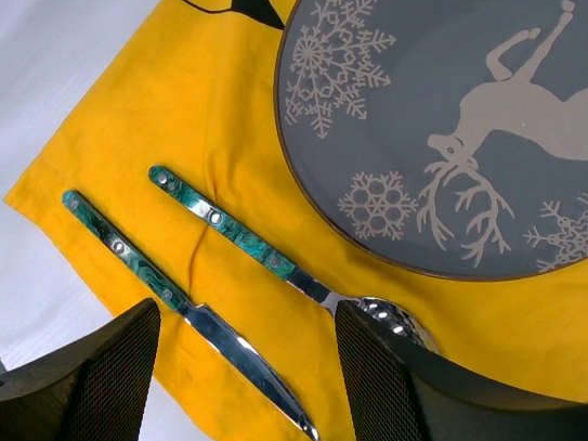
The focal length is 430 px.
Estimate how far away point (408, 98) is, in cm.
23.9
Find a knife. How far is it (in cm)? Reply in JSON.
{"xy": [223, 338], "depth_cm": 26.9}
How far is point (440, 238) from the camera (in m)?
0.230
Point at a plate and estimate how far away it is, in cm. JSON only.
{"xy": [438, 117], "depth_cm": 23.6}
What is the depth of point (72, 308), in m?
0.302
